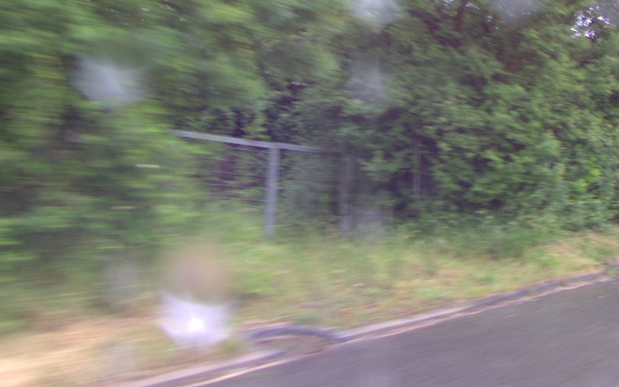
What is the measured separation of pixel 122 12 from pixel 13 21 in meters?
0.95

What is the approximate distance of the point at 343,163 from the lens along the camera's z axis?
40.6ft

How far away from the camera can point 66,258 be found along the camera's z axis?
521cm

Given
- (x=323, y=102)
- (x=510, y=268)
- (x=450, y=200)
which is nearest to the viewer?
(x=510, y=268)

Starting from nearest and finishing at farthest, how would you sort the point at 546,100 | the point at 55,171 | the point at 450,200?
the point at 55,171 < the point at 546,100 < the point at 450,200

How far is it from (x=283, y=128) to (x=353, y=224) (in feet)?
24.4

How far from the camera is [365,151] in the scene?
1245 centimetres

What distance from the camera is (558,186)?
10.5 meters

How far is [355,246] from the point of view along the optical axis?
9.67 m

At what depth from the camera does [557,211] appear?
1085cm

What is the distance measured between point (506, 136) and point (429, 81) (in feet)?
8.23

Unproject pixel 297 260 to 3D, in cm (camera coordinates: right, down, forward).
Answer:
(-18, 93, 922)

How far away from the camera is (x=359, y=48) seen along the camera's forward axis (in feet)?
44.7

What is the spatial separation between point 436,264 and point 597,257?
3078mm

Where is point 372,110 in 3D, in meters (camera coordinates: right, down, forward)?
(1.07, -1.38, 10.80)

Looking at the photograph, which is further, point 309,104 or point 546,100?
point 309,104

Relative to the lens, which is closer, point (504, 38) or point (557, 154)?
point (557, 154)

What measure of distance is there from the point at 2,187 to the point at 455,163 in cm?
819

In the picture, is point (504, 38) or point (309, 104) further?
point (309, 104)

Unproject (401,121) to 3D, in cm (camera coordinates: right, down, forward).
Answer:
(172, -133, 1199)

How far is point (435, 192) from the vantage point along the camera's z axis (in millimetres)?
11545

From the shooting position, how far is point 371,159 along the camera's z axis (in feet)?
39.0

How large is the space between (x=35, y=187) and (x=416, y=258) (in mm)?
5435
